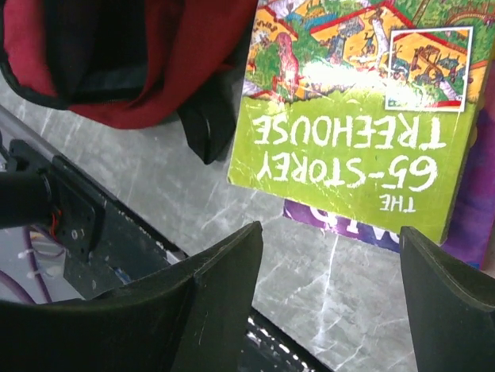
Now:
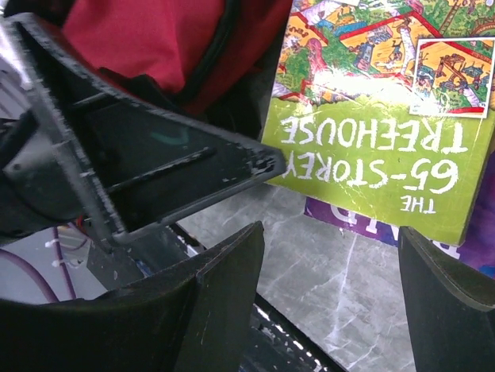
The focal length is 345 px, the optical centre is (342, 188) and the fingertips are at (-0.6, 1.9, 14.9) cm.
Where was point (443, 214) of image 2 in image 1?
[424, 212]
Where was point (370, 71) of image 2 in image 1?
[343, 65]
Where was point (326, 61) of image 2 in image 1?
[297, 56]
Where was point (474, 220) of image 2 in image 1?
[456, 217]
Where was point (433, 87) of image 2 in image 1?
[408, 80]
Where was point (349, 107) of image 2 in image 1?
[323, 104]
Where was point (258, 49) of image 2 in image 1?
[227, 44]
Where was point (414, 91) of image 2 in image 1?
[389, 85]
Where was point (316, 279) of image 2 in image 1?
[299, 281]
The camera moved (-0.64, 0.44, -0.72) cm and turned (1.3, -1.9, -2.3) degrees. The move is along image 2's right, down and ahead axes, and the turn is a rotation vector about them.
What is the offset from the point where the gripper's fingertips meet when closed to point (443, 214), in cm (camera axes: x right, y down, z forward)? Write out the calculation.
In image 1: (424, 212)
Lens distortion: small
Corrected for the turn = (424, 212) rotated by (-1.3, 1.9, 2.3) degrees = (435, 224)
Disparity in y = 224 - 214 = 10 px
Pixels from centre = 224 - 188 = 36 px
Depth = (focal length · move down - pixels from centre · move ahead) / disparity = (345 · 0.44 - 36 · (-0.72)) / 10 = (151.8 - (-25.92)) / 10 = 177.72 / 10 = 17.8 cm
Right of the camera = (x - centre x) · depth / focal length = (443 - 342) · 17.8 / 345 = 5.2 cm
Down from the camera = (y - centre y) · depth / focal length = (214 - 188) · 17.8 / 345 = 1.3 cm
From the fingertips = (right, down, depth) - fingertips = (5.2, 1.3, 17.8) - (-0.6, 1.9, 14.9) = (5.8, -0.6, 2.9) cm
If I closed now, would that point be between the fingertips? no
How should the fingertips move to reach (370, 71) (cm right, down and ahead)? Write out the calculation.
In image 1: (343, 65)
Lens distortion: small
Corrected for the turn = (343, 65) rotated by (-1.3, 1.9, 2.3) degrees = (359, 74)
Disparity in x = 359 - 370 = -11 px
Pixels from centre = 359 - 342 = 17 px
Depth = (focal length · move right - pixels from centre · move ahead) / disparity = (345 · (-0.64) - 17 · (-0.72)) / (-11) = (-220.8 - (-12.24)) / (-11) = -208.56 / (-11) = 19.0 cm
Right of the camera = (x - centre x) · depth / focal length = (370 - 342) · 19.0 / 345 = 1.5 cm
Down from the camera = (y - centre y) · depth / focal length = (71 - 188) · 19.0 / 345 = -6.4 cm
From the fingertips = (right, down, depth) - fingertips = (1.5, -6.4, 19.0) - (-0.6, 1.9, 14.9) = (2.1, -8.3, 4.1) cm
If I closed now, would that point be between the fingertips? no
